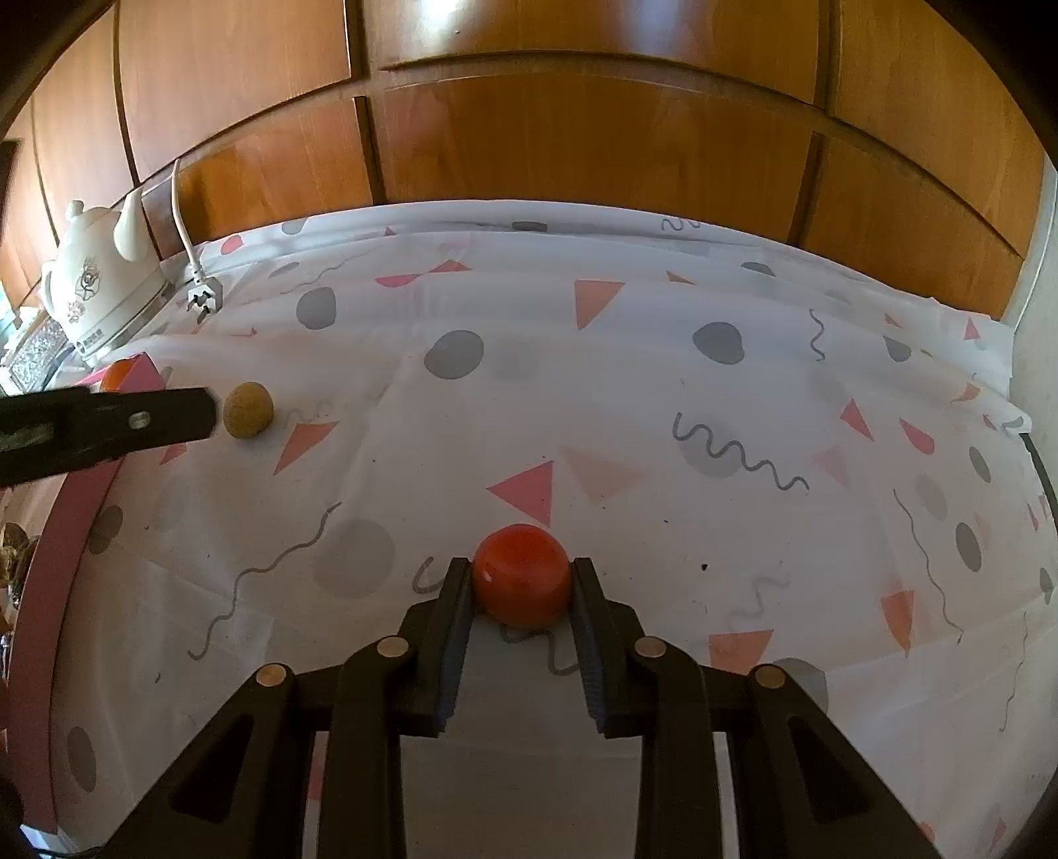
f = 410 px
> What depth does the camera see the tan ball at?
approximately 154 mm
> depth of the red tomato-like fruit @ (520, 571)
approximately 105 mm
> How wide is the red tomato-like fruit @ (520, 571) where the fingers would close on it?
approximately 27 mm
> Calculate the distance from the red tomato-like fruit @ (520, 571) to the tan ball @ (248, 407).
approximately 143 mm
